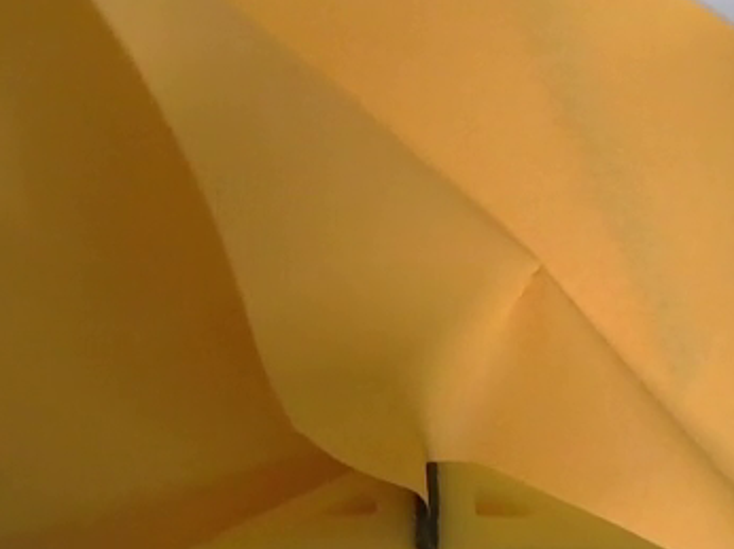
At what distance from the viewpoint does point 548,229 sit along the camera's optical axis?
10.0cm

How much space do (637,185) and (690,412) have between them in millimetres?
31

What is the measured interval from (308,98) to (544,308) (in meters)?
0.04

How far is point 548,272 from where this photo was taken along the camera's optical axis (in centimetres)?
9.9

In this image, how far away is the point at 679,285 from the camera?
108 mm

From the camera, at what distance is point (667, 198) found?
10.5 centimetres

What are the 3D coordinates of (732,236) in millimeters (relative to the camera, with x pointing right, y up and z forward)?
(49, 5, 110)

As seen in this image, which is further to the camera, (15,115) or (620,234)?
(620,234)

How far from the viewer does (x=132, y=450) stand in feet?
0.29

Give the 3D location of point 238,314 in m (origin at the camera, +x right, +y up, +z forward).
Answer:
(-0.013, -0.004, 0.088)

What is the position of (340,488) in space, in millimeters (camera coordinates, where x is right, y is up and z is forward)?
(-3, -21, 86)

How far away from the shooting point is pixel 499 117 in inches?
3.80

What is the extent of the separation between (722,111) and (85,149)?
0.08m

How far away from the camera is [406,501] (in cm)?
8.3

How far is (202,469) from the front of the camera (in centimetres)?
9.0

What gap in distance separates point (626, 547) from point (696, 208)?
0.169 feet

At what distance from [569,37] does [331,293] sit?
42mm

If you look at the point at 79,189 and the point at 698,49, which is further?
the point at 698,49

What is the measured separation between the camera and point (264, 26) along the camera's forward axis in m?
0.09

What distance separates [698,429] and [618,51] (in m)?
0.05

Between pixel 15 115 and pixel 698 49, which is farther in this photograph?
pixel 698 49
